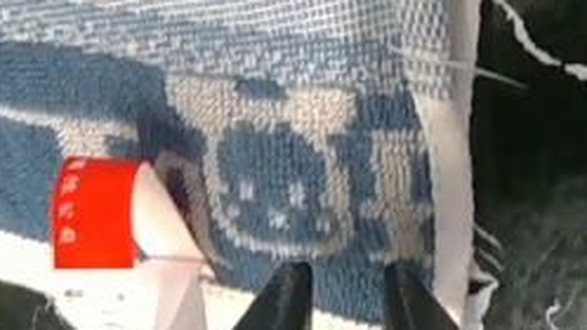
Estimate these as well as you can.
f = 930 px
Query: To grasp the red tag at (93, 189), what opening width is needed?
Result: To grasp the red tag at (93, 189), the gripper must open about 1.2 cm.
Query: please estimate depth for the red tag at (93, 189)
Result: The estimated depth of the red tag at (93, 189) from the camera is 14.1 cm.
